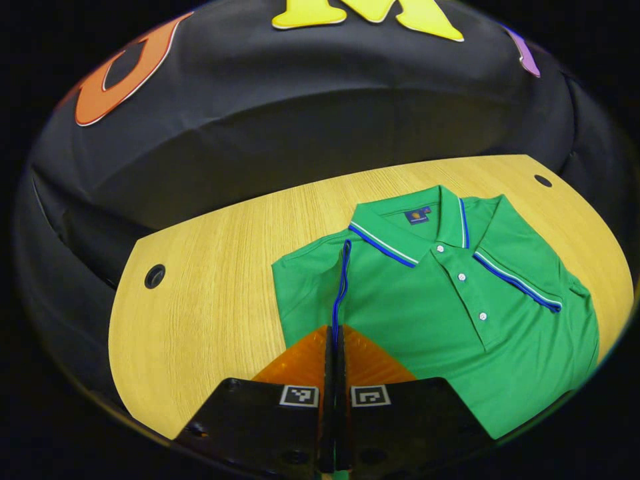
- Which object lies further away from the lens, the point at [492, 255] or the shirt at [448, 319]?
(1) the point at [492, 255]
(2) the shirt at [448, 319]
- 1
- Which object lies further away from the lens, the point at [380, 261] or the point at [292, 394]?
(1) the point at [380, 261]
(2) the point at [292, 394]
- 1
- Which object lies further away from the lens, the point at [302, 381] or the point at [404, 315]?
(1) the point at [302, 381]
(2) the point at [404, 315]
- 2
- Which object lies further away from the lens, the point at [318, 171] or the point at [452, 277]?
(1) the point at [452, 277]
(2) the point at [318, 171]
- 2
